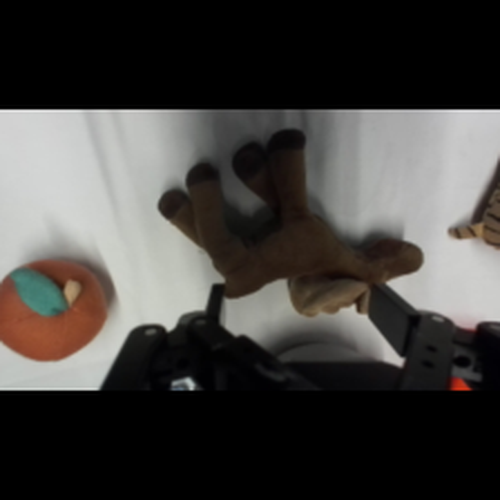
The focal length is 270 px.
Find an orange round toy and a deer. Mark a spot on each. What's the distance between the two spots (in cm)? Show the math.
Orange round toy: at (50, 311), depth ~ 22.6 cm
Deer: at (291, 239), depth ~ 22.2 cm
Gap in the image plane ~ 21.0 cm
Depth gap = 22.6 - 22.2 = 0.4 cm
Straight-line distance = sqrt(gap in the image plane**2 + depth gap**2) = sqrt(21.0**2 + 0.4**2) = 21.0 cm
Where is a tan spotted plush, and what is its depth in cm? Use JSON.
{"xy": [483, 217], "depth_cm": 26.1}
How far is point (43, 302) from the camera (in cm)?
22.2
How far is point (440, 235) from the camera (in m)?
0.28
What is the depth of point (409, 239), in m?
0.28
